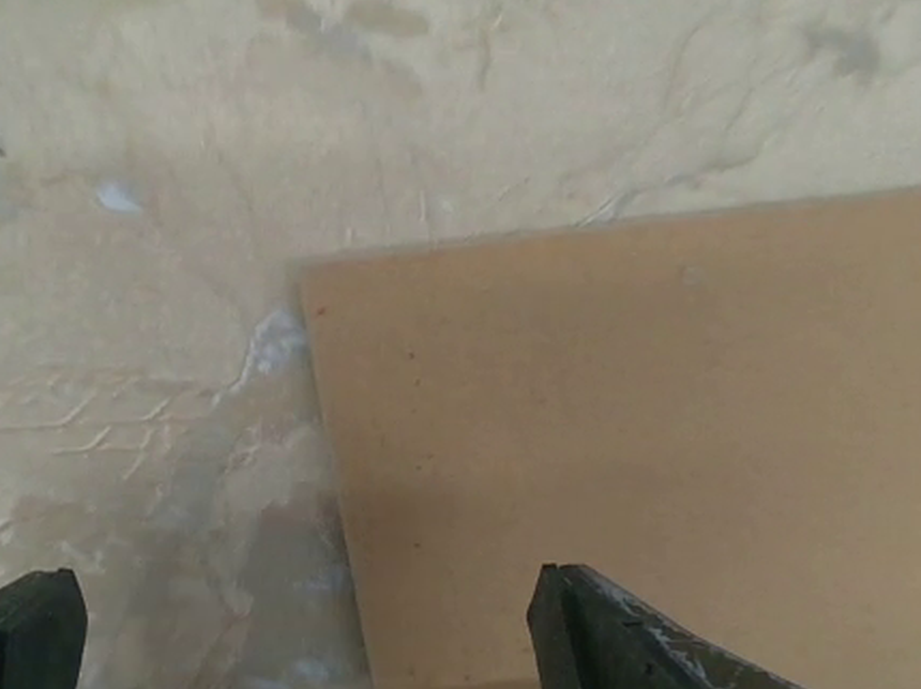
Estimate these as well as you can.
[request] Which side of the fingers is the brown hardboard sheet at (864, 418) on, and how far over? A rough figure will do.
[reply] 13 cm right.
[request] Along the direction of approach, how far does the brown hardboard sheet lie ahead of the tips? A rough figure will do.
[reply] 7 cm.
